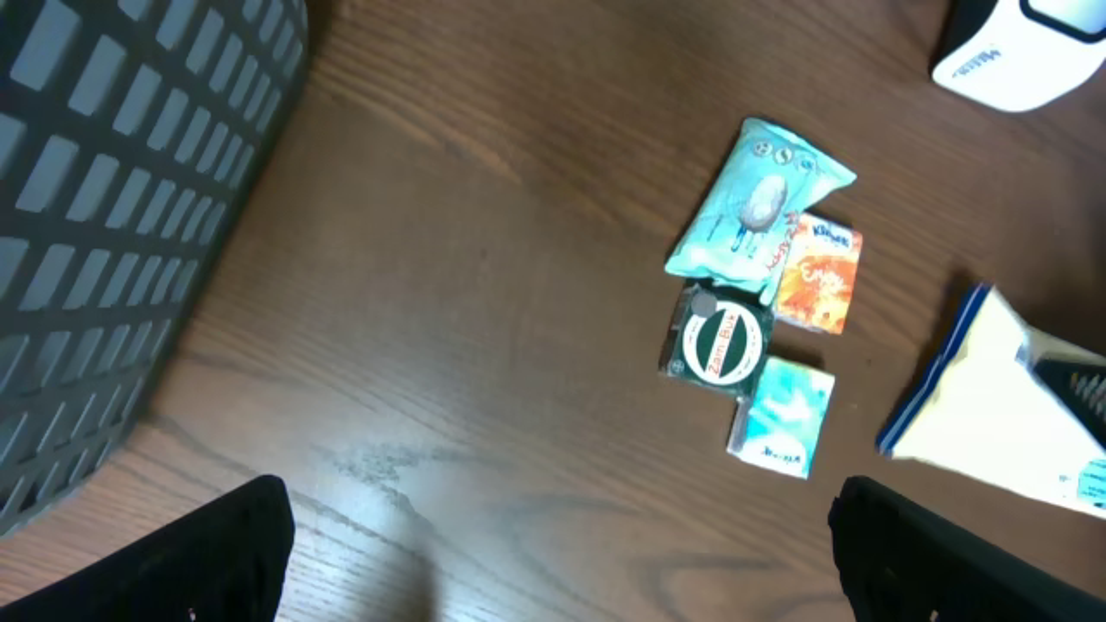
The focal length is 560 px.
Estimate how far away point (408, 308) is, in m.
0.378
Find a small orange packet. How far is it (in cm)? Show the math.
Pixel: (823, 258)
Endpoints: (807, 326), (832, 224)
Size in the image = sqrt((832 - 807)^2 + (326 - 224)^2) = 105 px
Real size ≈ 7.2 cm
Depth = focal length * real size / size in the image = 560 * 7.2 / 105 = 38.4 cm
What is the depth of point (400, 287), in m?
0.377
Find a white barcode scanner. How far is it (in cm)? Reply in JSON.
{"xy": [1023, 45], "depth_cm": 37.6}
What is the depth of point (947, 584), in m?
0.066
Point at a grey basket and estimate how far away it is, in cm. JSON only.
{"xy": [151, 85], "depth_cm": 20.9}
